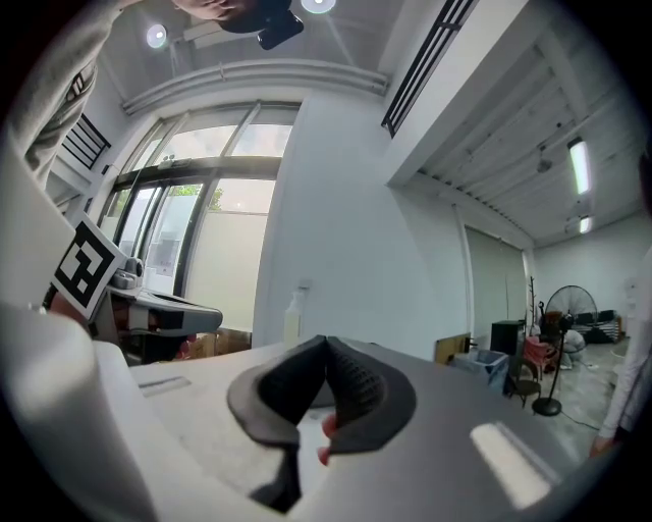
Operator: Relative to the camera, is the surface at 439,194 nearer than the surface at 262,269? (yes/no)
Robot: No
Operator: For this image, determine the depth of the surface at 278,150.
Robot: Estimated at 5.7 ft.
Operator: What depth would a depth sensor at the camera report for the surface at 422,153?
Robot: Depth: 3.4 ft.
